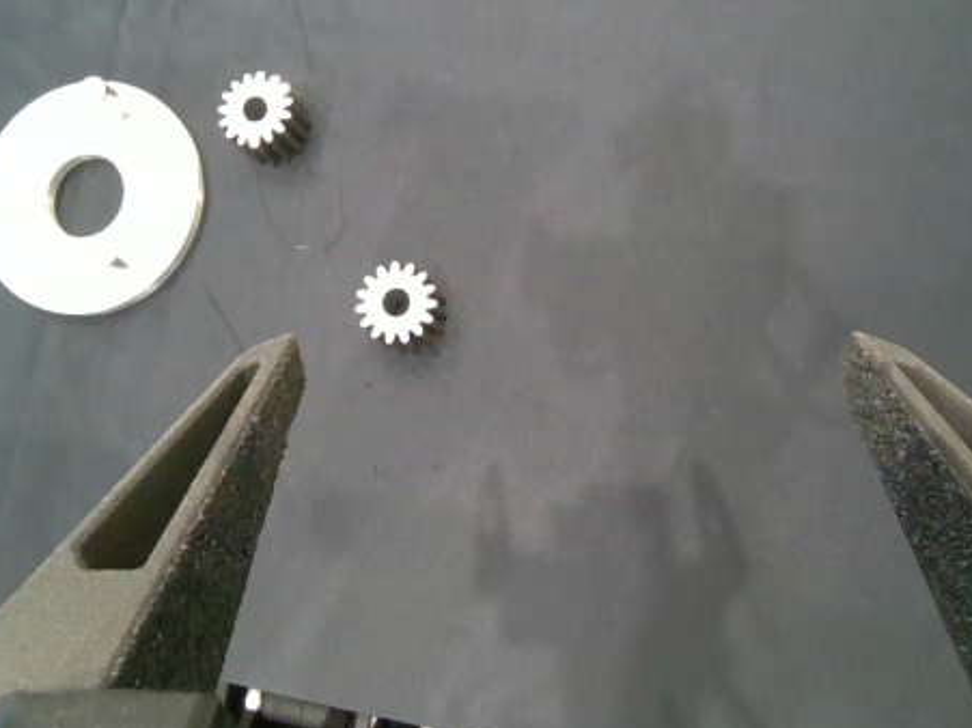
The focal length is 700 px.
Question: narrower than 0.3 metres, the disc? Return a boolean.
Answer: True

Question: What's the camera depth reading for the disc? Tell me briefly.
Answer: It's 0.392 metres away.

